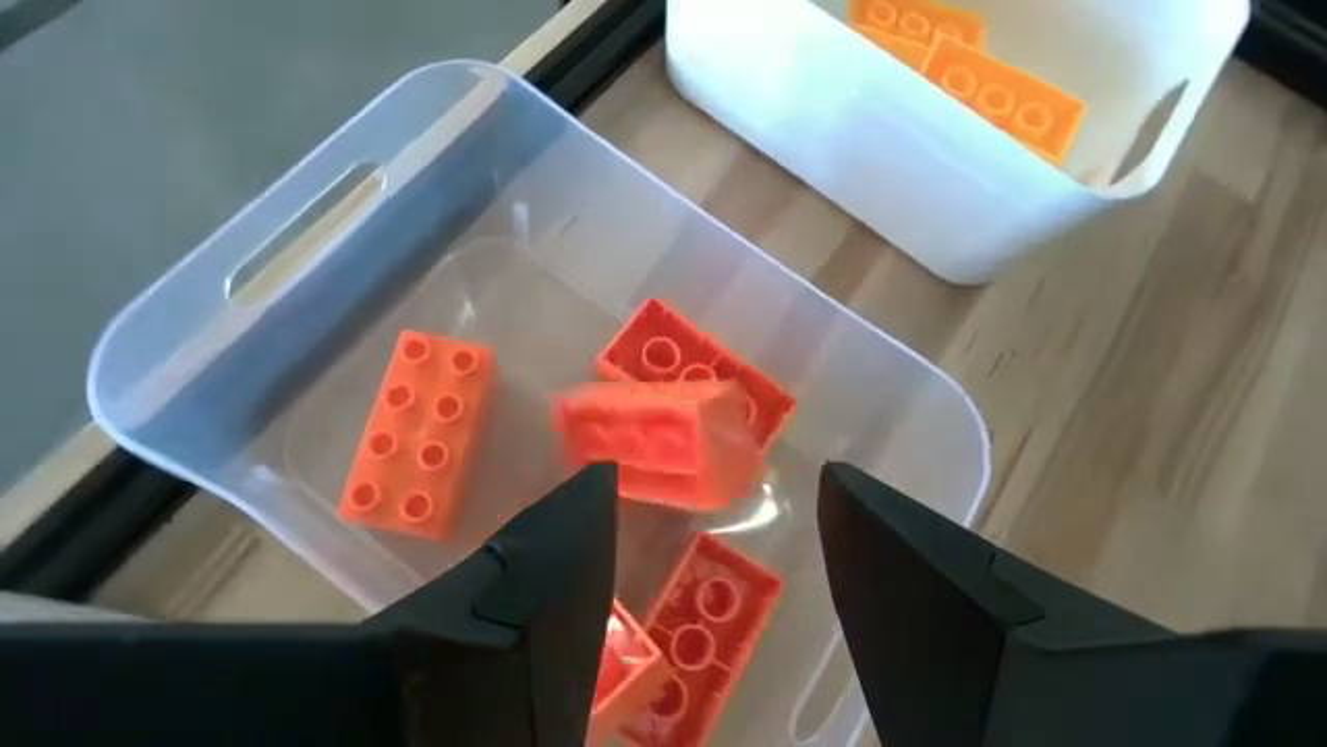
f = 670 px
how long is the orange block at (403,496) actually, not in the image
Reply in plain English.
That's around 0.063 m.

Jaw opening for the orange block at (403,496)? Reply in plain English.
Somewhere near 0.034 m.

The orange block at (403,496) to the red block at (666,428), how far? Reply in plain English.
I'd say 0.085 m.

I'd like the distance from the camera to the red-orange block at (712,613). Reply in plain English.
About 0.208 m.

